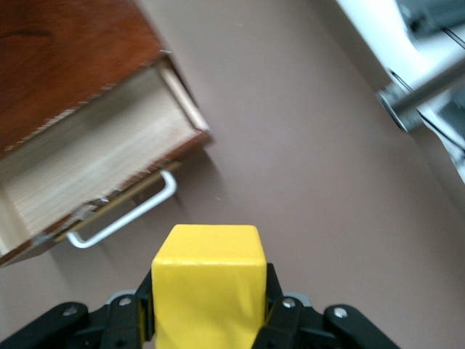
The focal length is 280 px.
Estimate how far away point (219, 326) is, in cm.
12.9
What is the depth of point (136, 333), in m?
0.092
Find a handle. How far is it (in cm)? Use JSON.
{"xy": [168, 190], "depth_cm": 39.2}
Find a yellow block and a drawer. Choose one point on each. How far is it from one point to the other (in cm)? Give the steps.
Yellow block: pixel (208, 268), depth ≈ 12.6 cm
Drawer: pixel (102, 154), depth ≈ 42.9 cm
Gap across the image ≈ 20.4 cm
Depth gap = 42.9 - 12.6 = 30.3 cm
Total distance = sqrt(gap across the image^2 + depth gap^2) = sqrt(20.4^2 + 30.3^2) = 36.5 cm
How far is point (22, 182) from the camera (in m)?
0.428
